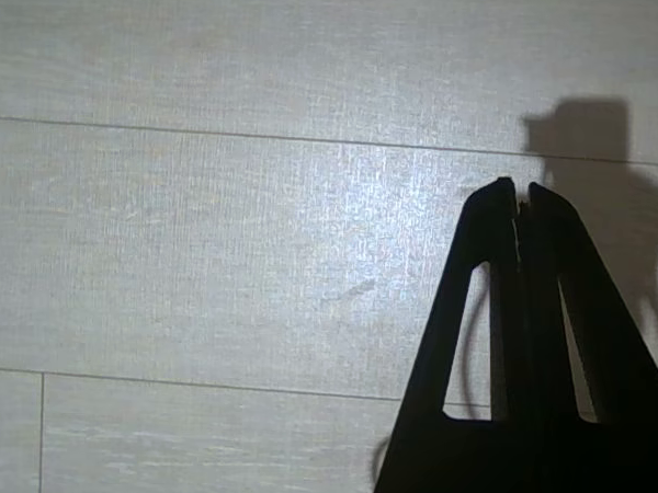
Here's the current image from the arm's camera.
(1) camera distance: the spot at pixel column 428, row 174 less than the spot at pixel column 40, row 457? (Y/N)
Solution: Y
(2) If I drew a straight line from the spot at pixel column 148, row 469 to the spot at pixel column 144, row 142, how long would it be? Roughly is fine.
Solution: Best guess: 26 cm.
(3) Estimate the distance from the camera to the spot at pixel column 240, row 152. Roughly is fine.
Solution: Close to 57 cm.
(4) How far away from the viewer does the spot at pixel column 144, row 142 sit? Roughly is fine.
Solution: 58 cm or so.
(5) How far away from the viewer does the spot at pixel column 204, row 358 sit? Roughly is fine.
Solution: Depth: 59 cm.
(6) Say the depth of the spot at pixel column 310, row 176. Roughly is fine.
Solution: Depth: 56 cm.
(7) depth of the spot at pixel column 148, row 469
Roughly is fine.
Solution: It's roughly 61 cm from the lens.
